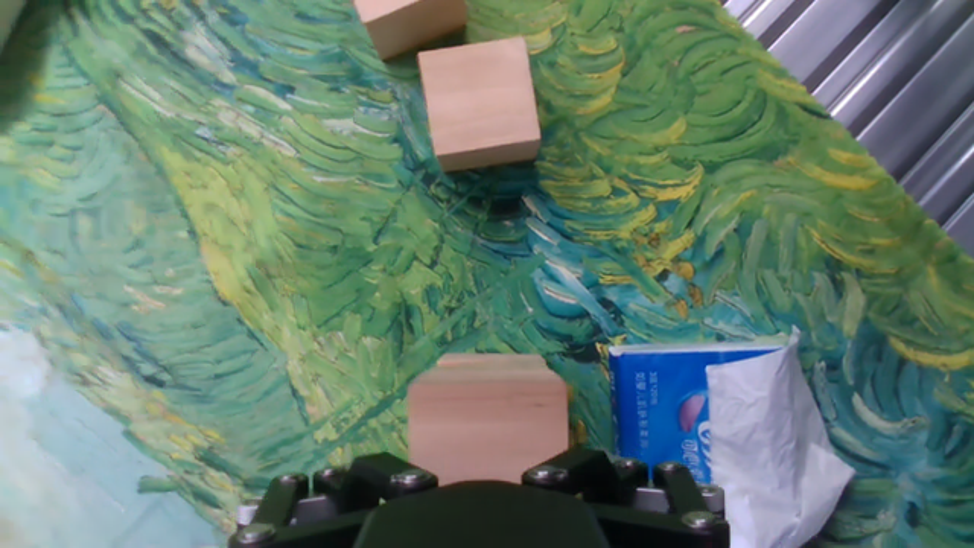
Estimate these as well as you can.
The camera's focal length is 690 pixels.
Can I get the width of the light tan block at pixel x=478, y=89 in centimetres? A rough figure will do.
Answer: roughly 6 cm
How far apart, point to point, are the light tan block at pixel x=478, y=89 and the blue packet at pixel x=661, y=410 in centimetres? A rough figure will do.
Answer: Somewhere around 21 cm.
